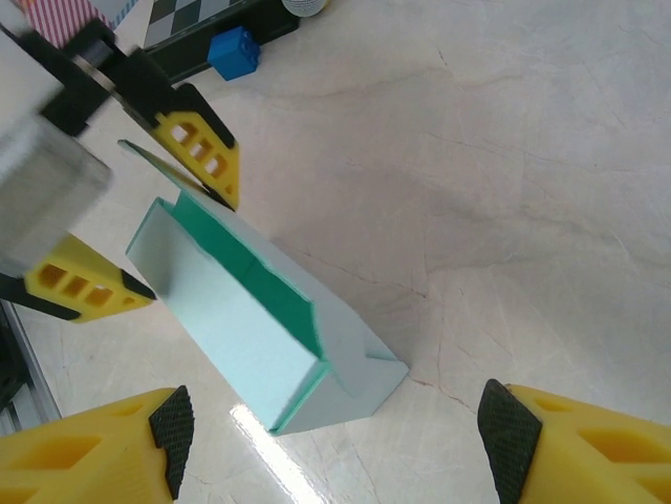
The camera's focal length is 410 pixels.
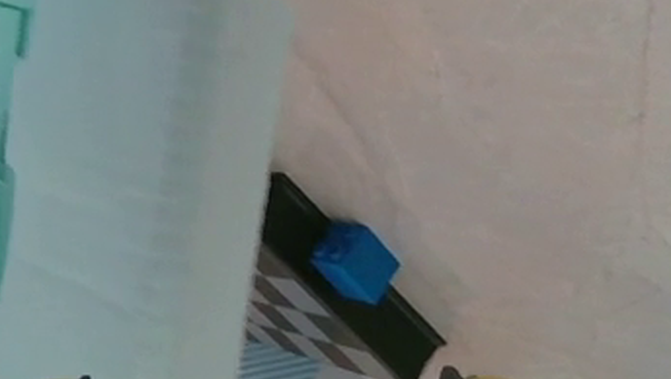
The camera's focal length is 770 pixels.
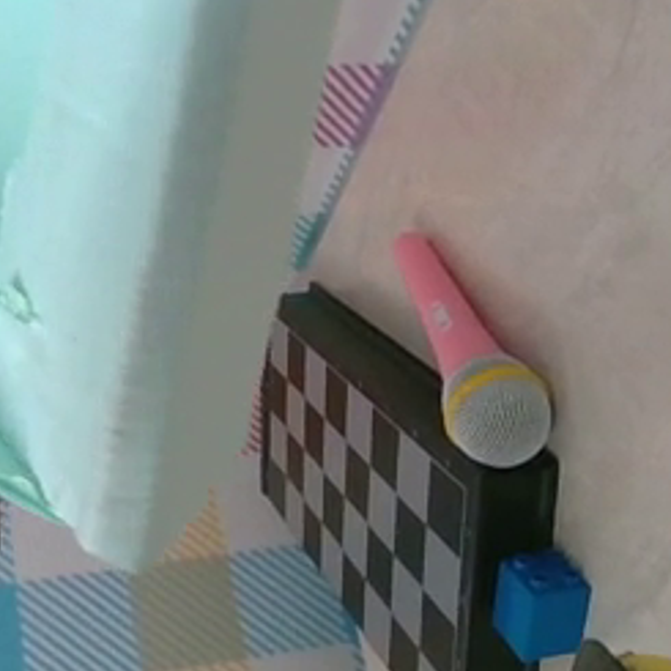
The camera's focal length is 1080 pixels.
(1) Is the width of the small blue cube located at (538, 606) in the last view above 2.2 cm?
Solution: Yes.
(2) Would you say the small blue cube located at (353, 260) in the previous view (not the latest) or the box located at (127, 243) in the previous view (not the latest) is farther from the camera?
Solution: The small blue cube is further.
